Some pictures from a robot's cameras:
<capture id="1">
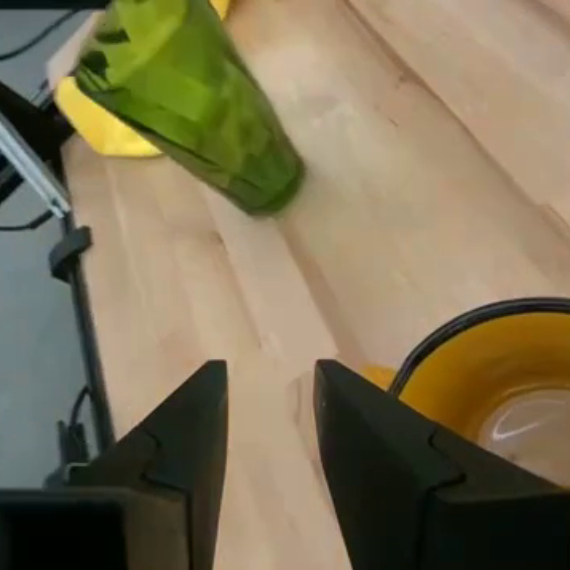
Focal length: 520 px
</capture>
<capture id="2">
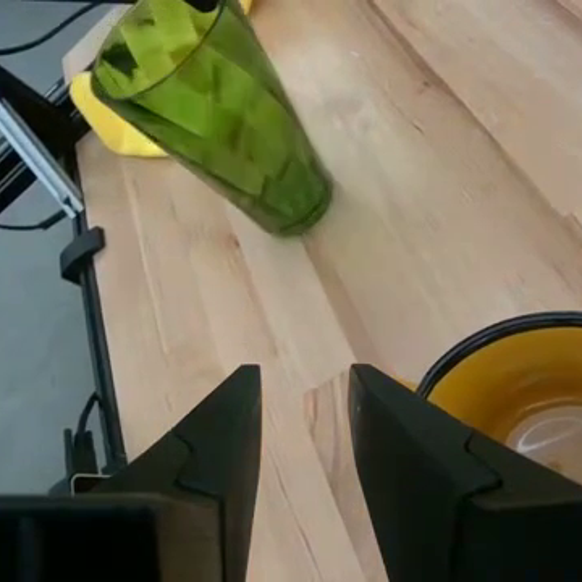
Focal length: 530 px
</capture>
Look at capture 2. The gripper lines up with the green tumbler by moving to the left.
